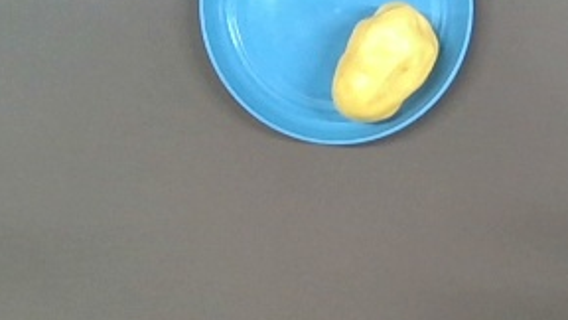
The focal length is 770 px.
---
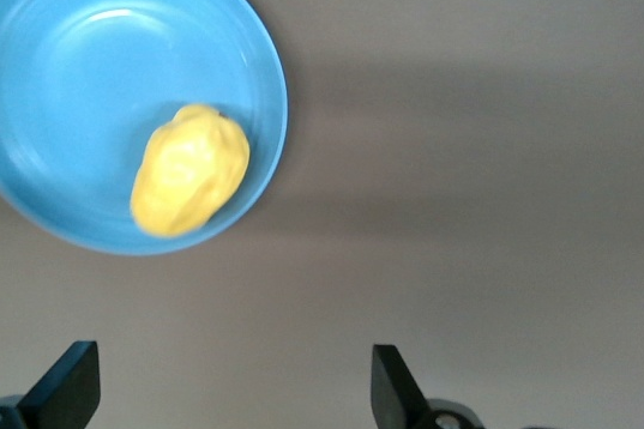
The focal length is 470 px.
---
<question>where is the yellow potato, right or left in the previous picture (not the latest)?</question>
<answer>Right.</answer>
